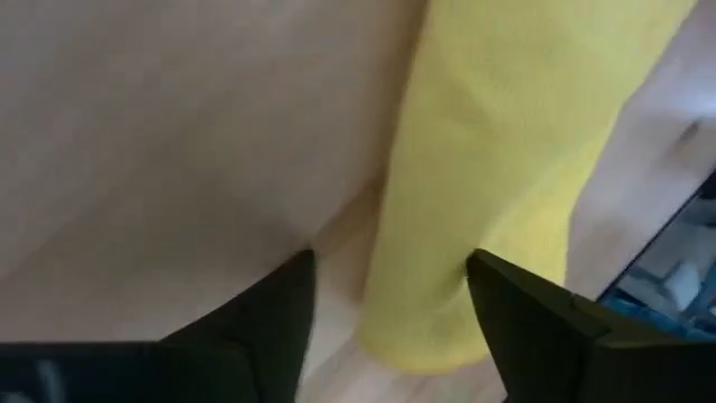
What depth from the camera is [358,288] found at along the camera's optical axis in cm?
12.0

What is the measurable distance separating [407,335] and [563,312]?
0.061 m

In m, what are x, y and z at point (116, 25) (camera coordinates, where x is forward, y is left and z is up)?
(0.060, 0.041, 0.030)

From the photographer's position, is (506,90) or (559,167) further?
(559,167)

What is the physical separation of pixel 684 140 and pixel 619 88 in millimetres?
152

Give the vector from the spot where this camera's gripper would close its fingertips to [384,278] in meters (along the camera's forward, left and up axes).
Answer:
(0.001, 0.003, -0.004)

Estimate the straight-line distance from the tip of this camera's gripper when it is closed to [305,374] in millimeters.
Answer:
51

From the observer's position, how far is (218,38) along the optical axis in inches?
2.69

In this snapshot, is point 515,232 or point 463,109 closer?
point 463,109

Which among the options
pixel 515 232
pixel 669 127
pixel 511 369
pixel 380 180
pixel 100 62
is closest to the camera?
pixel 100 62

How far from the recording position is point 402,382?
0.529 ft

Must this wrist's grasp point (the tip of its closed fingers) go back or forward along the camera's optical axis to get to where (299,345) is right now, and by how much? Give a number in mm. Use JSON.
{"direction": "back", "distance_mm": 21}

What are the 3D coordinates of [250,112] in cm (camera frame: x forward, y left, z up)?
(7.7, 2.4, 2.0)

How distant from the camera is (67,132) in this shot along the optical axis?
63mm

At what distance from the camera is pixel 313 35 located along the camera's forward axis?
77mm

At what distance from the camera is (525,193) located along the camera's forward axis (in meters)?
0.115

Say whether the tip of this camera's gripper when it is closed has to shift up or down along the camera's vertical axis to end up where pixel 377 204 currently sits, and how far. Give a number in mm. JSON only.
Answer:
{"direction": "up", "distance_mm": 19}

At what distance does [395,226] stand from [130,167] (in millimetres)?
66

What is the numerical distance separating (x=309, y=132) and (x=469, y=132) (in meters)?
0.042

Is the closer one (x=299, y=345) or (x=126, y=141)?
(x=126, y=141)

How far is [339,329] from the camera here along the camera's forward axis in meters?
0.124

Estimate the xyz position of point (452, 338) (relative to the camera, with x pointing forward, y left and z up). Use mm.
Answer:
(127, -32, -47)

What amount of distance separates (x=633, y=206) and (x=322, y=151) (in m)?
0.218

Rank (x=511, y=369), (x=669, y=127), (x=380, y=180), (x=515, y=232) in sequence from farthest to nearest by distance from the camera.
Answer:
(x=669, y=127) → (x=515, y=232) → (x=380, y=180) → (x=511, y=369)

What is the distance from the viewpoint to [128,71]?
2.50 inches

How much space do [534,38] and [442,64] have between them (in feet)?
0.084

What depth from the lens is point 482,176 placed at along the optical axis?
0.102 meters
